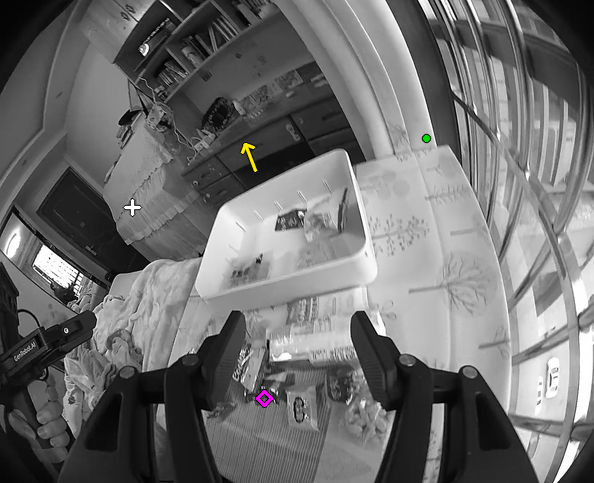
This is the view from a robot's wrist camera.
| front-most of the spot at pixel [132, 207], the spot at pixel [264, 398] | The spot at pixel [264, 398] |
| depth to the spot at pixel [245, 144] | 40.3 in |
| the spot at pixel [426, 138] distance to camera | 14.6 in |
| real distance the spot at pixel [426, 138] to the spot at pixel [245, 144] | 35.5 in |
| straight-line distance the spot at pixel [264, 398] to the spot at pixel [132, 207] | 81.9 in |
